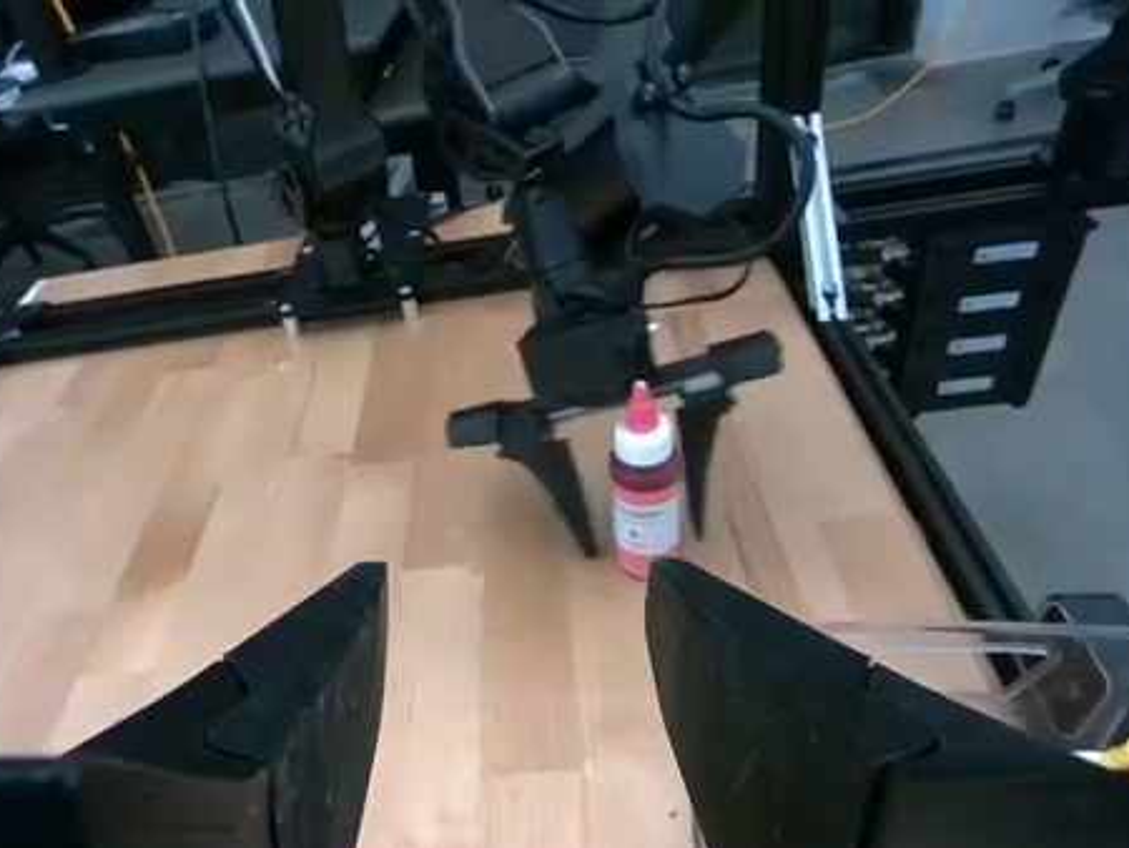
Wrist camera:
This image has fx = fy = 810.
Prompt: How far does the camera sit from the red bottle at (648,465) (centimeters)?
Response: 39.0 cm.

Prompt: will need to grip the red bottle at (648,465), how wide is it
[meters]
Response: 0.033 m.

